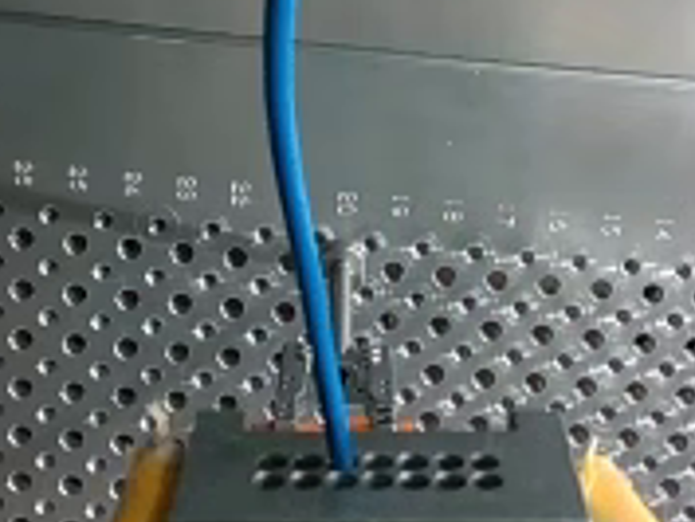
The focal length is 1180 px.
**How much distance separates the camera from the spot at pixel (312, 194) (cm)? Return JSON.**
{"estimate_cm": 44}

**What's the distance to the spot at pixel (602, 449) from the camera position (cm)? Return JSON.**
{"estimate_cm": 47}

**What is the Euclidean distance between the spot at pixel (516, 96) and the spot at pixel (469, 127) (cm)? Return JSON.**
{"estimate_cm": 2}

**Can you measure the spot at pixel (602, 449) to the spot at pixel (689, 296) (cm)? Return JSON.**
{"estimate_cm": 7}

**The spot at pixel (469, 127) is how far from the camera (cm)? Return JSON.**
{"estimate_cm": 43}

